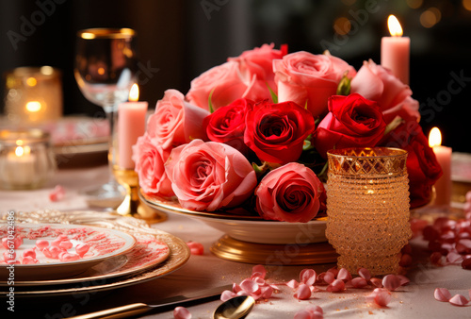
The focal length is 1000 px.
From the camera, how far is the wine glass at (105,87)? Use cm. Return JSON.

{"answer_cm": 132.3}

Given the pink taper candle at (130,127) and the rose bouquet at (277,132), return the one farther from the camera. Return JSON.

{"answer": "pink taper candle"}

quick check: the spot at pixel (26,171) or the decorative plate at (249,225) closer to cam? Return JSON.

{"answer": "decorative plate at (249,225)"}

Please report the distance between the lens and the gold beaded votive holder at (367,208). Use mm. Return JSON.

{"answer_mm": 869}

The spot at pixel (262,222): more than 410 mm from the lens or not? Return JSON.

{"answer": true}

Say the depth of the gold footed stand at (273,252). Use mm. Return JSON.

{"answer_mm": 938}

